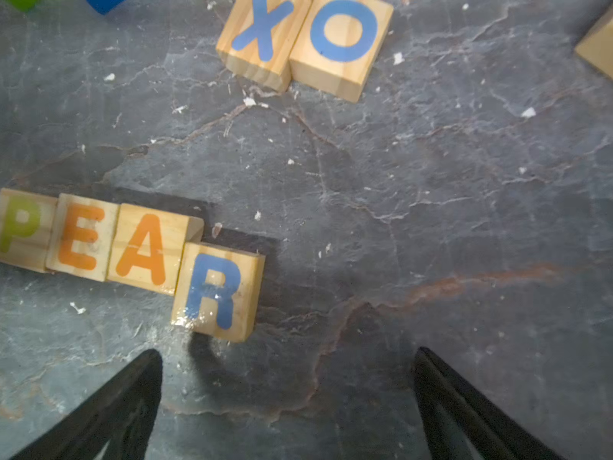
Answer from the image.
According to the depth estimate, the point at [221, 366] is 4 inches from the camera.
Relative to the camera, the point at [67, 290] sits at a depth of 4 inches.
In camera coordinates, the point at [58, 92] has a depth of 4 inches.
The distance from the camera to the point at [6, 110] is 5 inches.
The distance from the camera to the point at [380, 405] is 4 inches.
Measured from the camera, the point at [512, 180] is 4 inches away.
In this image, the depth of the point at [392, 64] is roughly 4 inches.
